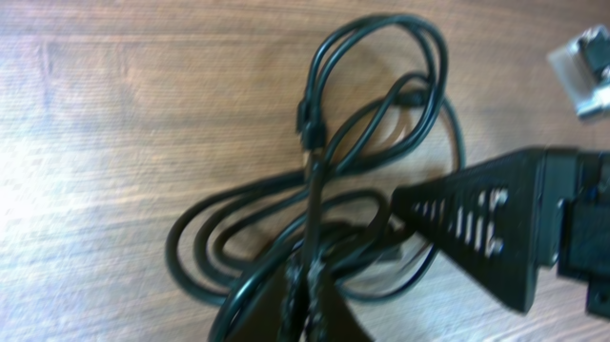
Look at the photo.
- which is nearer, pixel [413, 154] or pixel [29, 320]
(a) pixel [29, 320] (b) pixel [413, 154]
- (a)
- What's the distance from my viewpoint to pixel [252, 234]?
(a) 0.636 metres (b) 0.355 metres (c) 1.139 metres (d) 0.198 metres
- (d)
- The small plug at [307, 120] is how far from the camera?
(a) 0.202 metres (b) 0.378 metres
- (a)
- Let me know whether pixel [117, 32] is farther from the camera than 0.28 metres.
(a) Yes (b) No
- (b)
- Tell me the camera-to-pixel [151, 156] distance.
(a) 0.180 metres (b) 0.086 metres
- (a)
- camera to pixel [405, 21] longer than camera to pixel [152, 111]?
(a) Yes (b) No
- (a)
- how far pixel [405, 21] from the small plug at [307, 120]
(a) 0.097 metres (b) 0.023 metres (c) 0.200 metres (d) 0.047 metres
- (a)
